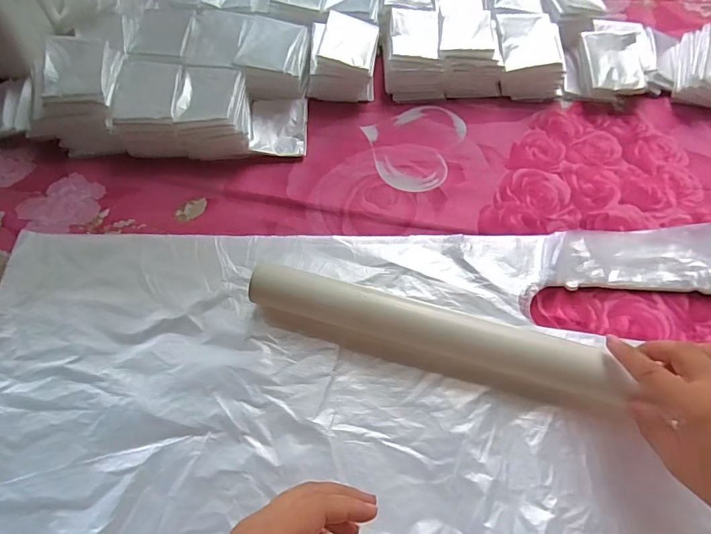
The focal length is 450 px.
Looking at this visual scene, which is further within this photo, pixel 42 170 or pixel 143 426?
pixel 42 170

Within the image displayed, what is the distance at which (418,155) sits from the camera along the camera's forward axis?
1.638ft

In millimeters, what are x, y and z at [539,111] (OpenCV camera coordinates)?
(217, -183, 528)

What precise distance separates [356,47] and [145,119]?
246 millimetres

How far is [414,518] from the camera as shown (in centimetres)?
33.0

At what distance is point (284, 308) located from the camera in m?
0.39

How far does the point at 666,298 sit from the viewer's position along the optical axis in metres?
0.41

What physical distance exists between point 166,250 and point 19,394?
16.6cm

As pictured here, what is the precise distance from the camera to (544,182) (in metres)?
0.48

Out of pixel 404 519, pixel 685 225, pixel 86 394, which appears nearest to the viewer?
pixel 404 519

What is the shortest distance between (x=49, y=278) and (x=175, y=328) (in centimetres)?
13.7

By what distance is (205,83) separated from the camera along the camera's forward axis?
48.5 centimetres

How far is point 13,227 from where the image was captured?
0.45 metres

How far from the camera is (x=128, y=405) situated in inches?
14.52

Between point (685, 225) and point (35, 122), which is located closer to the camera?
point (685, 225)

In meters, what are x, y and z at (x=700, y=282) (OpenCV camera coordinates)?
(0.311, 0.014, 0.404)

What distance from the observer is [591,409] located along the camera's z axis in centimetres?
35.1

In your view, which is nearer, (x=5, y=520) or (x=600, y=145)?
(x=5, y=520)

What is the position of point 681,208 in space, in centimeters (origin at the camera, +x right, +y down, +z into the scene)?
(33.1, -5.9, 45.7)

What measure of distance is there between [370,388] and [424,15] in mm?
445

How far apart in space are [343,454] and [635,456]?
0.23 m

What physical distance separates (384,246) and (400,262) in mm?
23

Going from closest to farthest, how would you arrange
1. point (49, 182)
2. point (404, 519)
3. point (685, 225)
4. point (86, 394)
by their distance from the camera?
point (404, 519) → point (86, 394) → point (685, 225) → point (49, 182)
